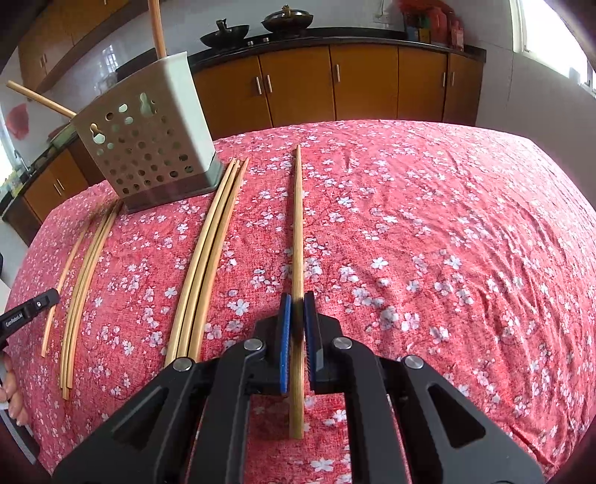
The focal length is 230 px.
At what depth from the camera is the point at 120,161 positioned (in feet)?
0.57

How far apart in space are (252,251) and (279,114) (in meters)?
1.27

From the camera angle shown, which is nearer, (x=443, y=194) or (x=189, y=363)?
(x=189, y=363)

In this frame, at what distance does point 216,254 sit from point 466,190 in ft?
0.78

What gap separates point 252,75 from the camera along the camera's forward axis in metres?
0.98

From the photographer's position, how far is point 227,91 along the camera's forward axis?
102.5cm

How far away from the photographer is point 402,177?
0.658 feet

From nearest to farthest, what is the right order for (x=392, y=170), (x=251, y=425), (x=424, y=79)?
(x=251, y=425) → (x=392, y=170) → (x=424, y=79)

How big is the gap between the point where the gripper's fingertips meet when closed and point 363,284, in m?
0.04

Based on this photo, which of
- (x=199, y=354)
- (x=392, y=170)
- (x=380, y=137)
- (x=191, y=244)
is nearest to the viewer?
(x=199, y=354)

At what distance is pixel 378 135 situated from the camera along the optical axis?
0.864ft

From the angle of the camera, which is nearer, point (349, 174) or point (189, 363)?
point (189, 363)

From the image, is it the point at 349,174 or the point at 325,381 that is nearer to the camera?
the point at 325,381

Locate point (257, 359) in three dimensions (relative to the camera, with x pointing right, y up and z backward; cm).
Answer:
(-1.4, -4.2, -7.4)

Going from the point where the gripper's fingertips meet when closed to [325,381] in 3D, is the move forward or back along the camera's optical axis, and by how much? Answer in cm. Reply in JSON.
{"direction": "back", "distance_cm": 6.4}

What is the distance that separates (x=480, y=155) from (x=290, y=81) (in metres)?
1.15

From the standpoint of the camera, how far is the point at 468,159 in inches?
8.55

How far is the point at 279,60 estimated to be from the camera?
3.063 ft

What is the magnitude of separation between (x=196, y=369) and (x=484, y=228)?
21.5 centimetres

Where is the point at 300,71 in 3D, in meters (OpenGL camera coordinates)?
(0.018, 0.922, -0.995)

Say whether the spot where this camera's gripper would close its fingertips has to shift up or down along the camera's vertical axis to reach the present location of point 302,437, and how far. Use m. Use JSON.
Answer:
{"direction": "down", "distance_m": 0.057}

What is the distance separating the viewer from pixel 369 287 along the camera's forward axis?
132 mm

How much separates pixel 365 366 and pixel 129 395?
0.495ft

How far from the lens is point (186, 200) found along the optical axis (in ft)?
0.72

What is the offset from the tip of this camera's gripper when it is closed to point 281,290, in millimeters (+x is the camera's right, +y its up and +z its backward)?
(-11, 7, -10)

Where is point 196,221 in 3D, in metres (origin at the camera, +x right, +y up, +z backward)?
(-0.091, 0.018, -0.194)

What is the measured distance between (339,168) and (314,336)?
6.97 inches
